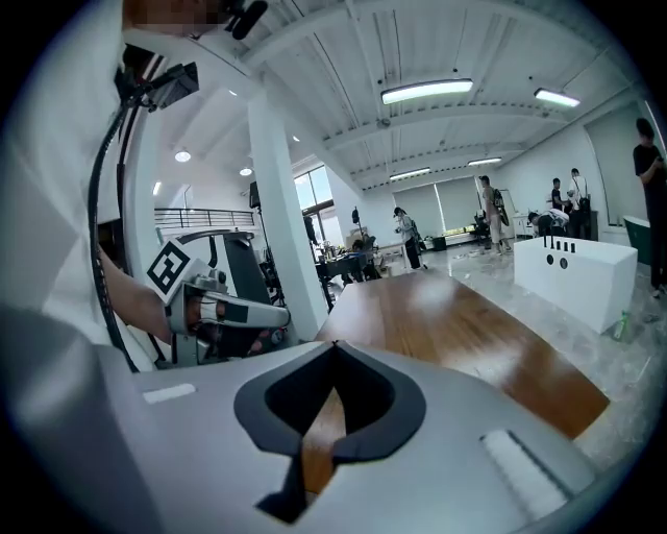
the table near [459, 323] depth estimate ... 0.36 meters
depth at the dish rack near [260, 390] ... not in frame
